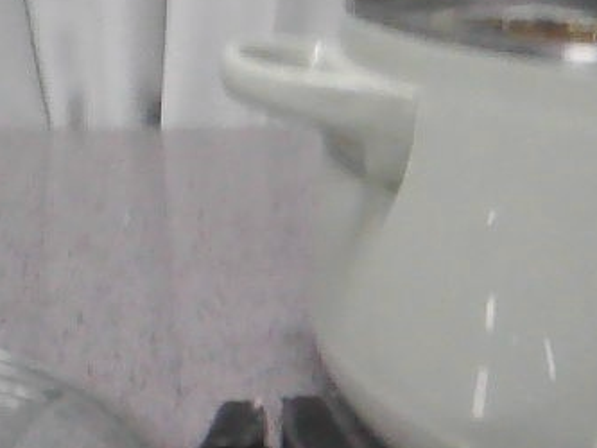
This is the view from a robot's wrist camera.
**what depth is the spot at 164,418 at
Round it.**
about 0.29 metres

**Camera distance of the spot at 501,380? Round it.**
about 0.20 metres

**What's the camera depth reading for the spot at 153,18? Round it.**
about 0.63 metres

**Can you tell how far the spot at 468,214 is from the camera? Round it.**
about 0.20 metres

**Is the spot at 465,189 more in the foreground than the spot at 278,368?**
yes

**Please tell me the depth of the spot at 377,124 as seen from the camera. Round it.**
about 0.21 metres

**Report the point-to-point distance between the spot at 278,368 and the spot at 153,18. Round it.**
about 0.38 metres

